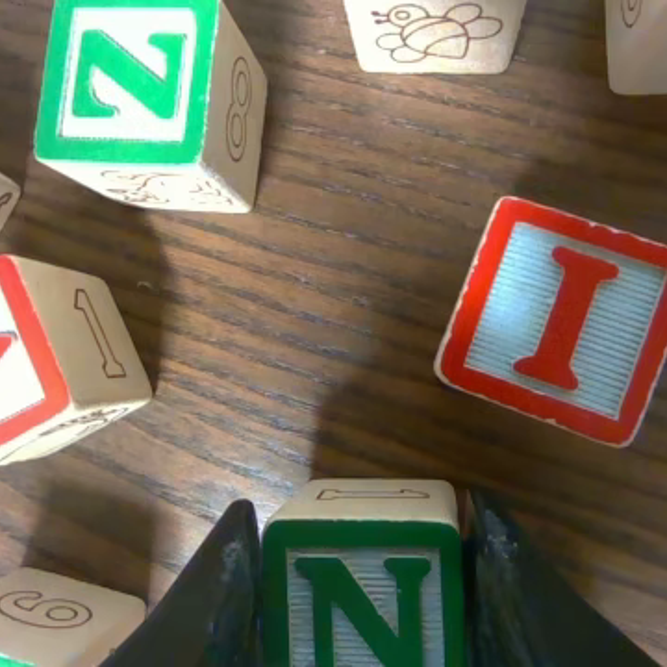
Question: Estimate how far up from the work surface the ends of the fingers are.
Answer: 2.4 cm

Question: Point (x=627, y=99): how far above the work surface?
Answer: 0.0 cm

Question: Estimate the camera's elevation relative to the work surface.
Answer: 12.0 cm

